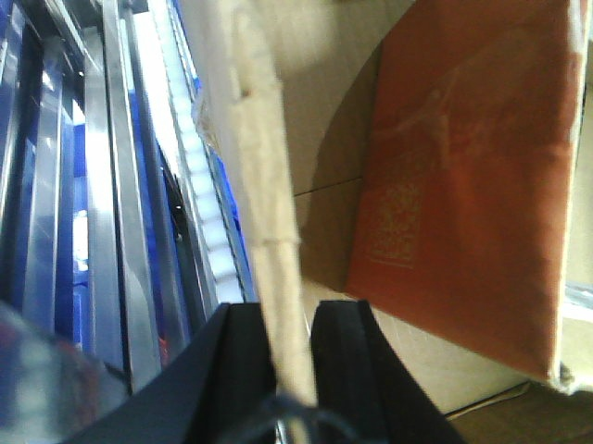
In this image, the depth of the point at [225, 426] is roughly 7.3 cm.
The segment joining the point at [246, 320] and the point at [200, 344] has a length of 1.2 cm.
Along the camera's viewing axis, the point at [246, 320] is 9.7 cm out.
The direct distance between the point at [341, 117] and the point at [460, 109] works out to 9.6 cm.
